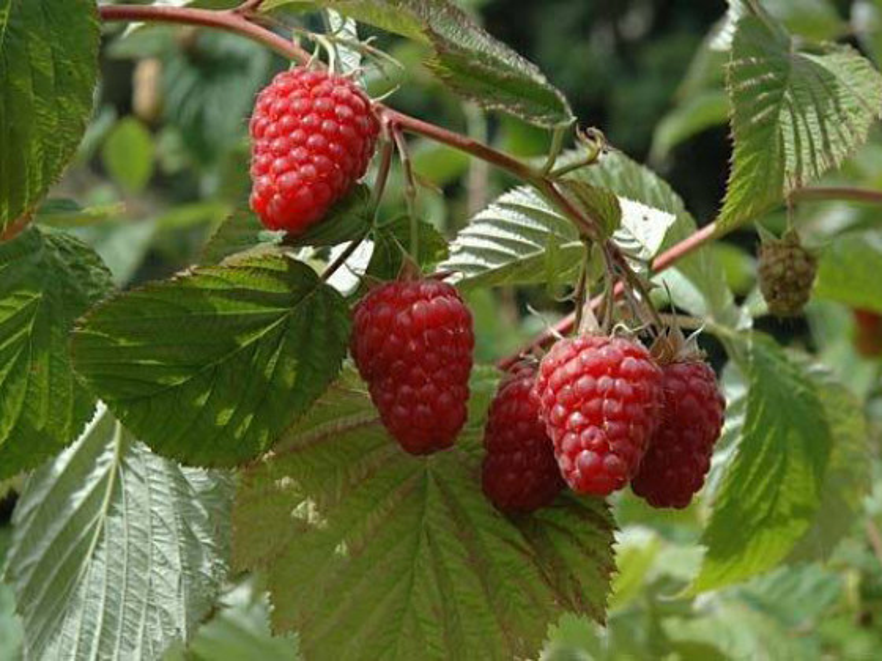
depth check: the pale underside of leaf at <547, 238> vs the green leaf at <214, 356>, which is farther pale underside of leaf
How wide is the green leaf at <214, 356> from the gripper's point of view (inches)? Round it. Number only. 1
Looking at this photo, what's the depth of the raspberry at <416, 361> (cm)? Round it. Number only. 38
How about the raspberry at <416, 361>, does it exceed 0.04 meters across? Nope.
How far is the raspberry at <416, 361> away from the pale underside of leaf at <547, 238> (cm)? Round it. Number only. 7
